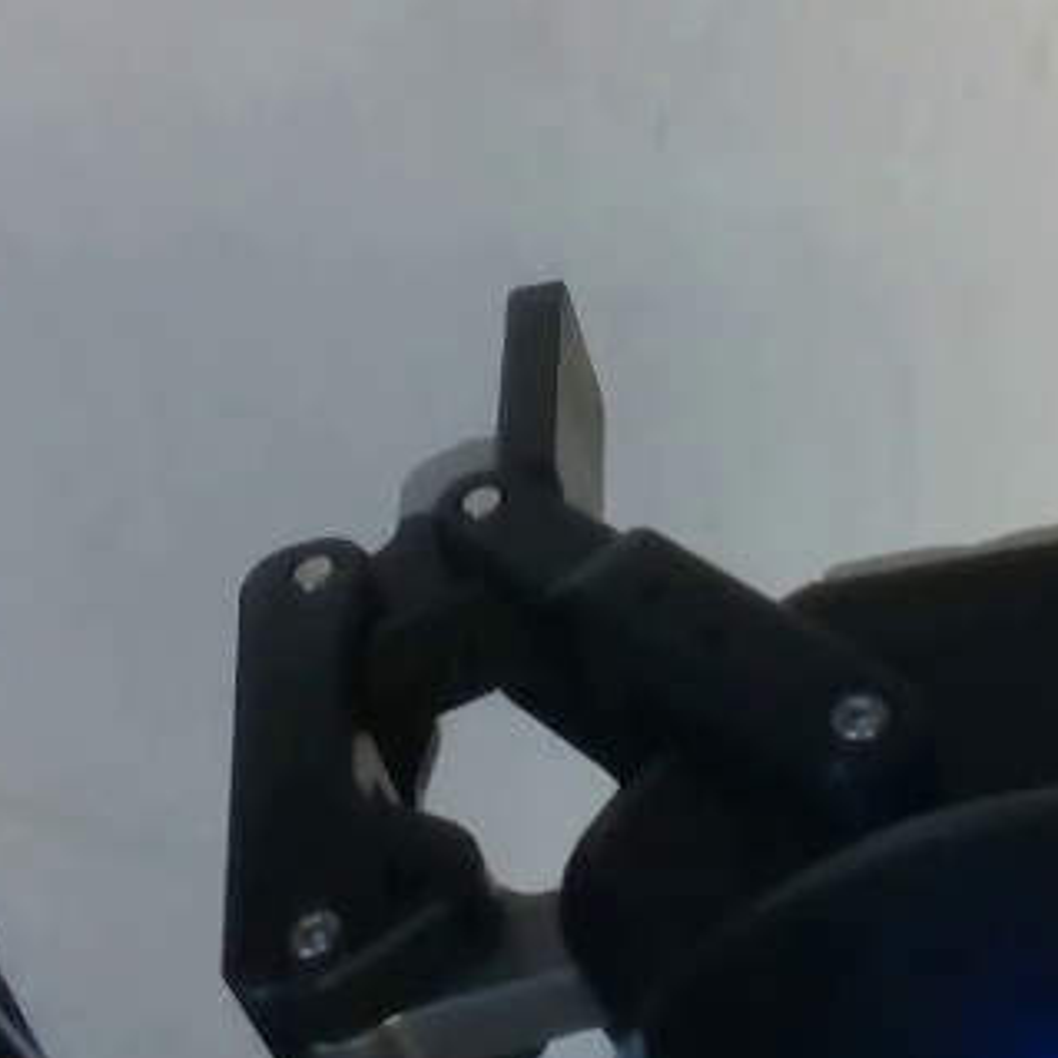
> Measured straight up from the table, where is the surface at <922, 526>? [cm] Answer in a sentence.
It's 0.0 cm up.
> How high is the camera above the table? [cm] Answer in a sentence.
It's 48.2 cm up.
